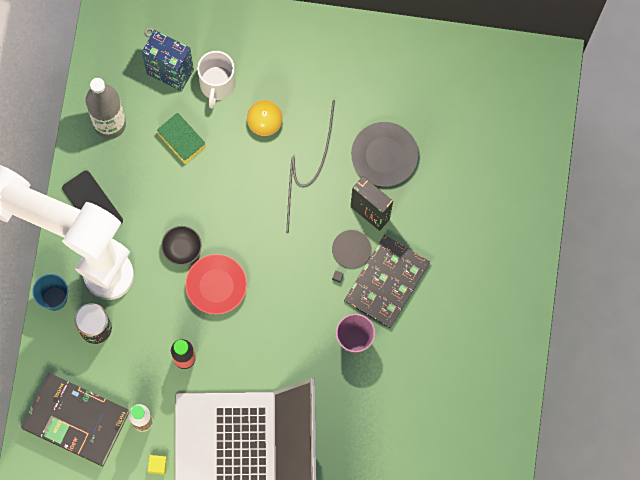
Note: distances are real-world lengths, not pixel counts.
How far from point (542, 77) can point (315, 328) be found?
0.81 metres

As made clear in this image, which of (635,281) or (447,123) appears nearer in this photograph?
(447,123)

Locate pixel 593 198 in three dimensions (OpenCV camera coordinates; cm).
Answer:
(72.5, -11.0, 525.5)

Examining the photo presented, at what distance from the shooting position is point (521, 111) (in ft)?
15.31

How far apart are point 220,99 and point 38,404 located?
831mm

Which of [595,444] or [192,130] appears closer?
[192,130]

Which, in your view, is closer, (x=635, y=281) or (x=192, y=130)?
(x=192, y=130)

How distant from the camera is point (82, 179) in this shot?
181.41 inches

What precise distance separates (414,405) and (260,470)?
380mm

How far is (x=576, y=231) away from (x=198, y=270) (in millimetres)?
1175

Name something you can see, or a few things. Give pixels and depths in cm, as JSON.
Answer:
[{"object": "bottle", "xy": [183, 354], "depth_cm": 439.4}, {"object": "can", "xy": [93, 323], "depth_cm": 442.7}]

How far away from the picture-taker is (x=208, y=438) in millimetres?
4470

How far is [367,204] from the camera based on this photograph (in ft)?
14.64

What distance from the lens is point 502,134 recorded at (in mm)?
4653

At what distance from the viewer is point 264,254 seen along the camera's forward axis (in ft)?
15.03

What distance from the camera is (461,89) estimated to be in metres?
4.68

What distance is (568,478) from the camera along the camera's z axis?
5.08 meters

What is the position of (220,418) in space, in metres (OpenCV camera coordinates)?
(-0.225, 0.403, 4.480)
